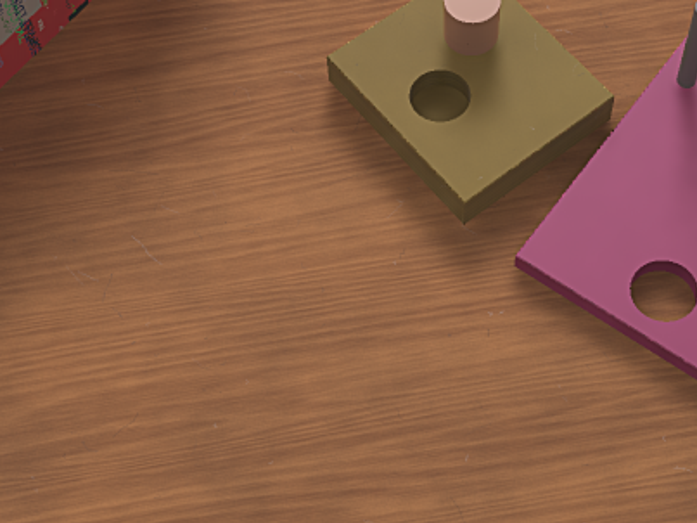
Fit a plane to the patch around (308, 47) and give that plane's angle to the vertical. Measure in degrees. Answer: About 90 degrees.
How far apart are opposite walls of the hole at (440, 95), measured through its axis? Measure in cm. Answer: About 2.6 cm.
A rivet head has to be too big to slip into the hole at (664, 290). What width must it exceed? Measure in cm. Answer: About 2.7 cm.
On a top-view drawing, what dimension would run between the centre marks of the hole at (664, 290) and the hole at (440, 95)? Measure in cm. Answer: About 12.3 cm.
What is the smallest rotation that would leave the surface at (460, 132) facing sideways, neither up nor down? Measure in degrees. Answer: About 90 degrees.
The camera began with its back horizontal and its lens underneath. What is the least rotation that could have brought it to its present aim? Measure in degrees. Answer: About 28 degrees.
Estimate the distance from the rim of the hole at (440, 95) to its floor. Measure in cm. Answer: About 1.1 cm.
